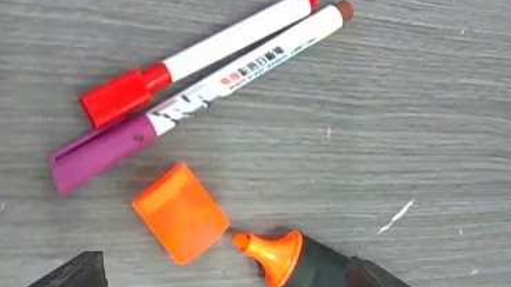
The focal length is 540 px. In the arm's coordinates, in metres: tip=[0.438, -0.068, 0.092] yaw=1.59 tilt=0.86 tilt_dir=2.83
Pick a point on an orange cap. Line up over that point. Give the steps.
Orange cap: at (174, 207)
Where the gripper would land: (168, 235)
Offset right in the image ≈ 0.002 m
Offset up in the image ≈ 0.010 m
Image right, in the arm's axes = (cos(yaw), sin(yaw)) = (cos(1.59), sin(1.59)) = (-0.019, 1.000)
Image up, in the arm's axes = (-sin(yaw), cos(yaw)) = (-1.000, -0.019)
Move = offset right × image right + offset up × image up = 0.002 × (-0.019, 1.000) + 0.010 × (-1.000, -0.019) = (-0.010, 0.002) m
New position = tip + move = (0.438, -0.068) + (-0.010, 0.002) = (0.428, -0.066) m
Distance to move = √((-0.010)² + 0.002²) = 0.010 m
Already lined up (within 0.02 m)? 0.010 < 0.02, so yes
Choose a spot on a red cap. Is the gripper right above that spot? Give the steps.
Red cap: at (131, 90)
Where the gripper would land: (168, 235)
Offset right in the image ≈ -0.014 m
Offset up in the image ≈ 0.053 m
Image right, in the arm's axes = (cos(yaw), sin(yaw)) = (cos(1.59), sin(1.59)) = (-0.019, 1.000)
Image up, in the arm's axes = (-sin(yaw), cos(yaw)) = (-1.000, -0.019)
Move = offset right × image right + offset up × image up = -0.014 × (-0.019, 1.000) + 0.053 × (-1.000, -0.019) = (-0.053, -0.015) m
New position = tip + move = (0.438, -0.068) + (-0.053, -0.015) = (0.385, -0.083) m
Distance to move = √((-0.053)² + (-0.015)²) = 0.055 m
Lined up (within 0.02 m)? 0.055 ≥ 0.02, so no
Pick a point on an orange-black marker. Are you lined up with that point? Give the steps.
Orange-black marker: at (307, 271)
Where the gripper would land: (168, 235)
Offset right in the image ≈ 0.059 m
Offset up in the image ≈ -0.017 m
Image right, in the arm's axes = (cos(yaw), sin(yaw)) = (cos(1.59), sin(1.59)) = (-0.019, 1.000)
Image up, in the arm's axes = (-sin(yaw), cos(yaw)) = (-1.000, -0.019)
Move = offset right × image right + offset up × image up = 0.059 × (-0.019, 1.000) + (-0.017) × (-1.000, -0.019) = (0.016, 0.059) m
New position = tip + move = (0.438, -0.068) + (0.016, 0.059) = (0.454, -0.009) m
Distance to move = √(0.016² + 0.059²) = 0.061 m
Lined up (within 0.02 m)? 0.061 ≥ 0.02, so no
